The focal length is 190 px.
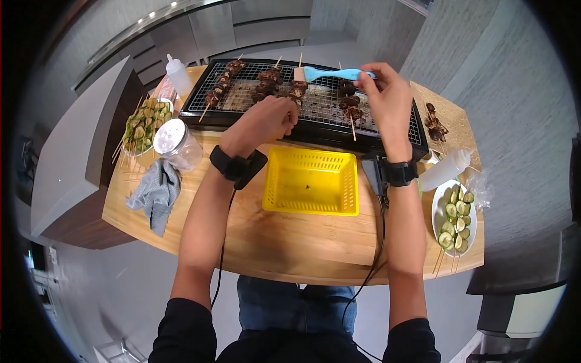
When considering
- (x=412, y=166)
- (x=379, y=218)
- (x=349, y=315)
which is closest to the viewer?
(x=412, y=166)

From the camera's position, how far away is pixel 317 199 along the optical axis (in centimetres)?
35.0

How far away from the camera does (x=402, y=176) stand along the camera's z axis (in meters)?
0.23

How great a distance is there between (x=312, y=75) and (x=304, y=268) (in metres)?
0.36

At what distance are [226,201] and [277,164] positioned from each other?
13.5 cm

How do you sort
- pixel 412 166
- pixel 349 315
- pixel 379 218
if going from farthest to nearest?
pixel 349 315, pixel 379 218, pixel 412 166

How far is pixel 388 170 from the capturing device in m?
0.26

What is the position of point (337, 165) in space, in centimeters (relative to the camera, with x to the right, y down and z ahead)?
(7.5, -2.8, 36.1)

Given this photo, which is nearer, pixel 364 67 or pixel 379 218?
pixel 364 67

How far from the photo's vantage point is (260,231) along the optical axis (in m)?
0.33

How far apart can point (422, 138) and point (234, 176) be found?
1.375 ft

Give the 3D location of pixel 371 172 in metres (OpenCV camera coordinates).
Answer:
(0.113, -0.011, 0.282)

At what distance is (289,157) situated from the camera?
1.135ft

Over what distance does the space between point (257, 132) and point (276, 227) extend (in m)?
0.17

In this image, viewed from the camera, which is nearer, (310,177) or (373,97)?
(373,97)

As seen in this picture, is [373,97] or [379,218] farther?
[379,218]

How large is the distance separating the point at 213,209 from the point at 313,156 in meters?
0.20

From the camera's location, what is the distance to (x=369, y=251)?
1.059 feet

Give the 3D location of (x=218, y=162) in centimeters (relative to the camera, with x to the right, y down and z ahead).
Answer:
(-10.8, -2.2, 23.0)

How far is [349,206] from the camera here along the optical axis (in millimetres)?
325

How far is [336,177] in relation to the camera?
14.65 inches

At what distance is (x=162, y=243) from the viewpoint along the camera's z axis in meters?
0.31

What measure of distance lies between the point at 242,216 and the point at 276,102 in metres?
0.21
